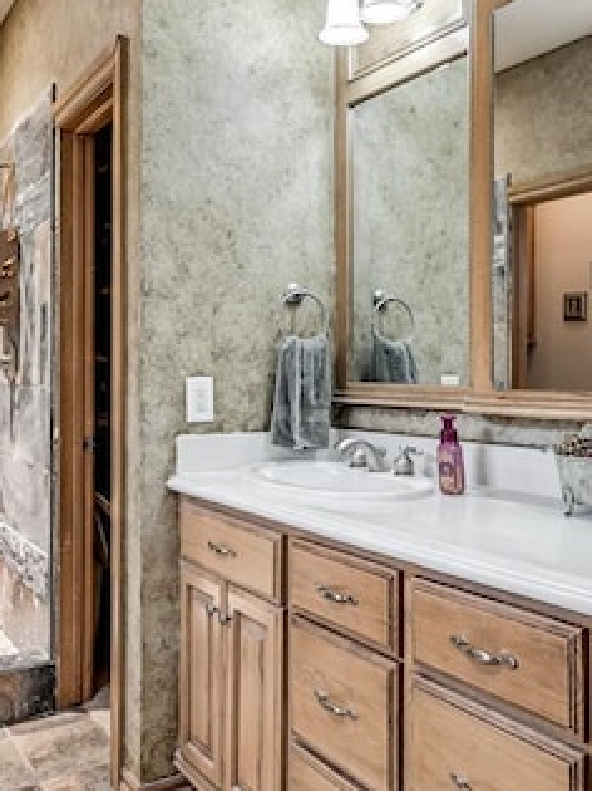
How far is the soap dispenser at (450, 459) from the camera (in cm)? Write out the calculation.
Edges: (446, 414), (453, 496)
Physical size ~ 19.0 cm
Size in the image = sqrt((453 - 446)**2 + (496 - 414)**2) = 82 px
Focal length ~ 860 px
Depth = focal length * physical size / size in the image = 860 * 19.0 / 82 = 199.3 cm
